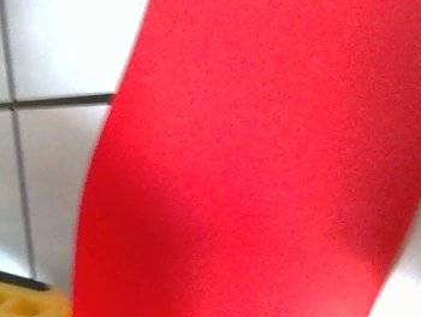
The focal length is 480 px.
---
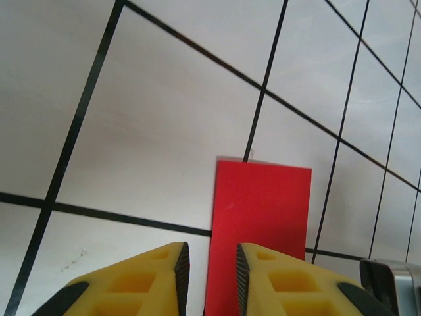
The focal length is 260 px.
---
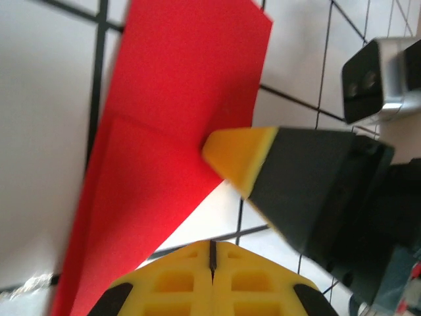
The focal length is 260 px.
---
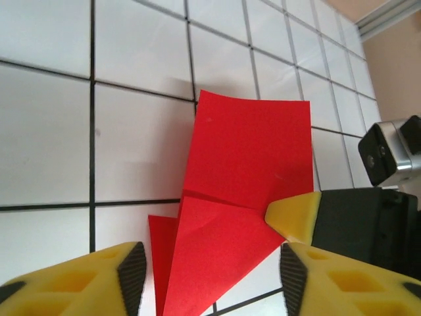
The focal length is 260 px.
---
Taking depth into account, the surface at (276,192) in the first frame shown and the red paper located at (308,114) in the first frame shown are 2.2 centimeters apart.
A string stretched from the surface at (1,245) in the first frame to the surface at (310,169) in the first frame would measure 18.9 centimeters.
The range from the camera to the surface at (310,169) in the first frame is 11.7 centimeters.
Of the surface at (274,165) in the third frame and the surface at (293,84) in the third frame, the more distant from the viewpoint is the surface at (293,84) in the third frame.
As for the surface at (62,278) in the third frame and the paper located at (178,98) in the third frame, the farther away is the paper located at (178,98) in the third frame.
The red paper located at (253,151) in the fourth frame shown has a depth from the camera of 20.7 centimeters.
